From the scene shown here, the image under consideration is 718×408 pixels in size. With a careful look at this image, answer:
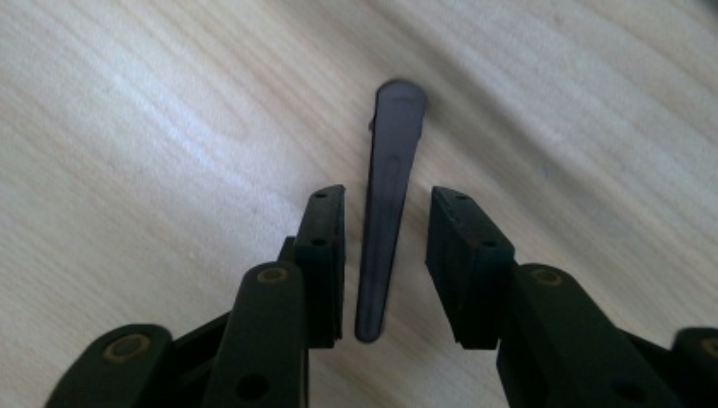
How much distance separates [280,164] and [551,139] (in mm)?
79

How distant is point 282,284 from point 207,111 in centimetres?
6.5

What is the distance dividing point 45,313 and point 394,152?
12.5 centimetres

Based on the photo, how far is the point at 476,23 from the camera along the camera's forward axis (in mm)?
101

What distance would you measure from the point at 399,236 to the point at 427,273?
0.01m

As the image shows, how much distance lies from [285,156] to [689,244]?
123mm

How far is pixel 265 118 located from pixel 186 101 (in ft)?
0.08

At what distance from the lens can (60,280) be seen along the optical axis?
118 millimetres

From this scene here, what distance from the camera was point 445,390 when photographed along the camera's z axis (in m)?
0.12

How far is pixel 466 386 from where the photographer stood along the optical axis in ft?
0.40

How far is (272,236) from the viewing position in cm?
11.3

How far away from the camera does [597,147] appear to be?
0.11 m

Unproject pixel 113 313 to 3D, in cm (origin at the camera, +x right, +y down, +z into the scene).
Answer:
(-8.0, 3.6, 11.9)

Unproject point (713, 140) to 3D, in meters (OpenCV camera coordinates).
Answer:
(0.100, -0.018, 0.105)

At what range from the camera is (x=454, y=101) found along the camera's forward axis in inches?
4.12

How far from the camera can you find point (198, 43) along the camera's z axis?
0.10 m

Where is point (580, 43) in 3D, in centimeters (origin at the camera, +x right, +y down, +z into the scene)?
(6.1, -4.4, 10.1)

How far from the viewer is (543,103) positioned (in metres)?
0.10
